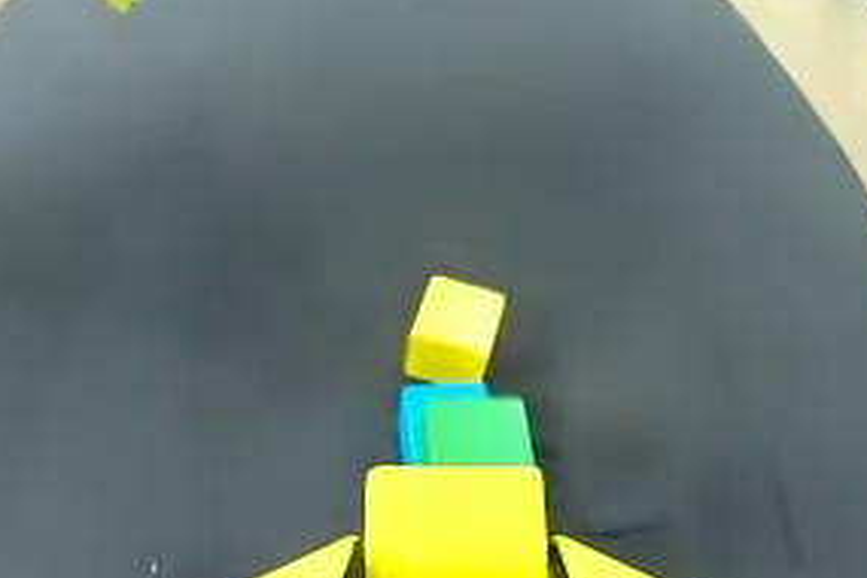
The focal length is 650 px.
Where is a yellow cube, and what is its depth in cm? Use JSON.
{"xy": [454, 533], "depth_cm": 9.8}
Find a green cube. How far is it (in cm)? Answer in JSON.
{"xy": [470, 433], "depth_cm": 18.2}
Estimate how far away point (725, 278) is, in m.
0.323
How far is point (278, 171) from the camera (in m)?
0.312
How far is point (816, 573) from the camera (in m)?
0.232
